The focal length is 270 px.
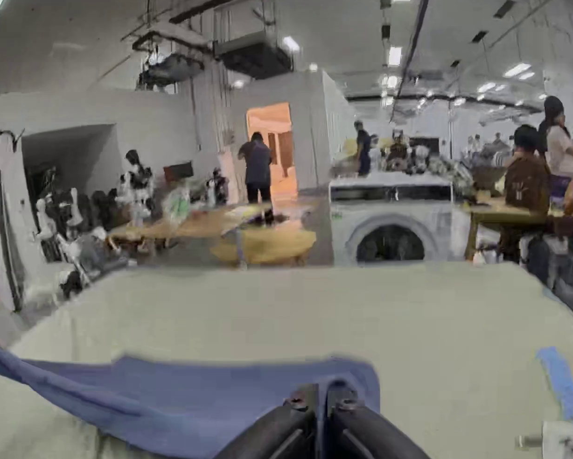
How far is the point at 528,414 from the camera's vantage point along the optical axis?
236mm

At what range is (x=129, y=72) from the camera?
4.547 meters

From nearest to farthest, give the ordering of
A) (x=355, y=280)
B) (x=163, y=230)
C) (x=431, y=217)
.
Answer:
1. (x=355, y=280)
2. (x=431, y=217)
3. (x=163, y=230)

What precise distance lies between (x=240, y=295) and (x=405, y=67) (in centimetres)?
778.0

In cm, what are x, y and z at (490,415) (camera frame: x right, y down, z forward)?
(33.5, 29.9, 27.2)

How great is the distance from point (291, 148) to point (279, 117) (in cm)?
80.3

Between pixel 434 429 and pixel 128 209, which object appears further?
pixel 128 209

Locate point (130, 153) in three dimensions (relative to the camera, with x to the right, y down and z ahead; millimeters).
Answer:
(-2233, -1146, 3348)

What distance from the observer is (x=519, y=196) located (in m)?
0.895

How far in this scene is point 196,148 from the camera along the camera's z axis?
592.8 centimetres

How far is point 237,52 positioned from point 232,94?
61.86 inches

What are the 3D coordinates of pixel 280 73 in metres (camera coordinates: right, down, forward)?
(-0.227, -3.627, 5.566)

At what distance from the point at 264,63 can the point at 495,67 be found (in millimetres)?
6278

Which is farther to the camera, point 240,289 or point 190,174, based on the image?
point 190,174

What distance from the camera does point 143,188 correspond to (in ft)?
11.538

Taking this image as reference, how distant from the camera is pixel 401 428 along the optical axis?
308mm

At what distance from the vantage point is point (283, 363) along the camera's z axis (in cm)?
51.0

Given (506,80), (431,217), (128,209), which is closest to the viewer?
(431,217)

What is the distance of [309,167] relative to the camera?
6.023 meters

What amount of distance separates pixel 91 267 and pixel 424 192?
2419 mm

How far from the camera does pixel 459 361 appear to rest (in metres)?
0.413

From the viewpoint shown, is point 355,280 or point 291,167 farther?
point 291,167

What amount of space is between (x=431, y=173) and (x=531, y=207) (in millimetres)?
575
